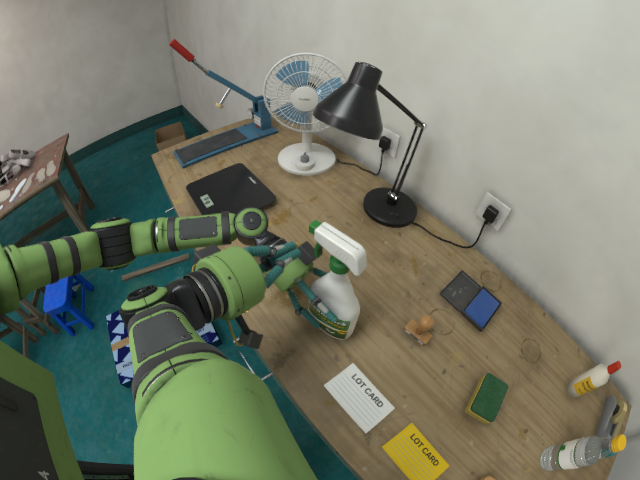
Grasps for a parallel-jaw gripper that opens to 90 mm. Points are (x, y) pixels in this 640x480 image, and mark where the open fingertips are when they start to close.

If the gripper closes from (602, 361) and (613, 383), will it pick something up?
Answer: Yes

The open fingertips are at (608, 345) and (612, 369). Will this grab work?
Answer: No

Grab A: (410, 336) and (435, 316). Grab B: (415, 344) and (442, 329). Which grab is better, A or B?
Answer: A

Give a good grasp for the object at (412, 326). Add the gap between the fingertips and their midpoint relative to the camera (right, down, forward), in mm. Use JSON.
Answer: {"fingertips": [[412, 314], [436, 335]], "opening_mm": 71, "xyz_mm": [216, 176, 540]}

